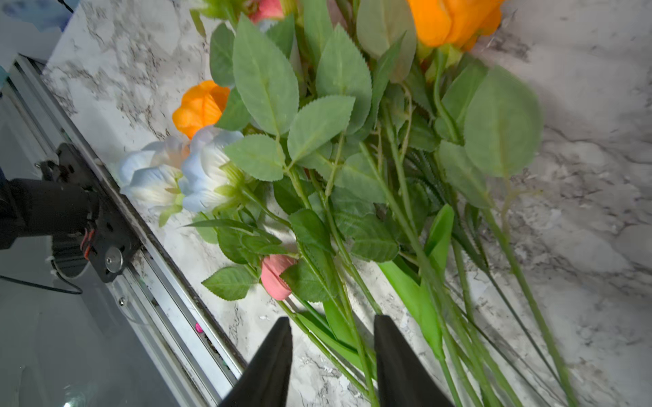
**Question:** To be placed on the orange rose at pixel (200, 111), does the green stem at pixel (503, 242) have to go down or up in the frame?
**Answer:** up

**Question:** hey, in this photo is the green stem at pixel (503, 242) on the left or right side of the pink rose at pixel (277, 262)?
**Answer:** right

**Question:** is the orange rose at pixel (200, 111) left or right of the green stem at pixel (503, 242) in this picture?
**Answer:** left

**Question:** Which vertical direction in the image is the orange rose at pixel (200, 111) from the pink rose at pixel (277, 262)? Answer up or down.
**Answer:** up

